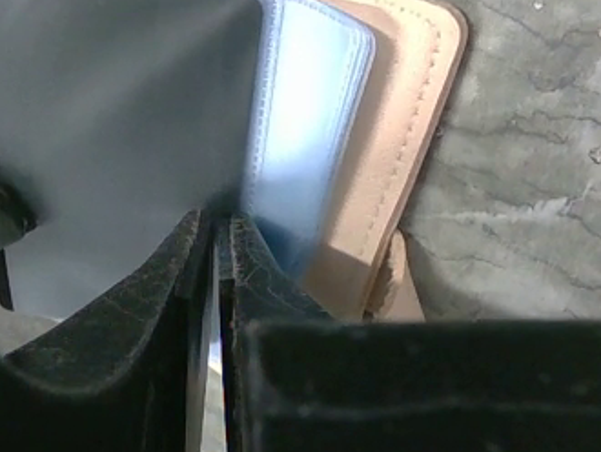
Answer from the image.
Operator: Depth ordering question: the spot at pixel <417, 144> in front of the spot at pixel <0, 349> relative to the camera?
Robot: Yes.
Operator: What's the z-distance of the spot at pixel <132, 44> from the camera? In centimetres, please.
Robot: About 13.5 centimeters.
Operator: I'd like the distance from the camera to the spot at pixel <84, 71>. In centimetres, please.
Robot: About 14.0 centimeters.
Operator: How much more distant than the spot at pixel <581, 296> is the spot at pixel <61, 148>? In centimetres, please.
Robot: About 2.8 centimeters.
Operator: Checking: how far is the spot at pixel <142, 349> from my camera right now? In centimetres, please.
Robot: About 7.8 centimeters.
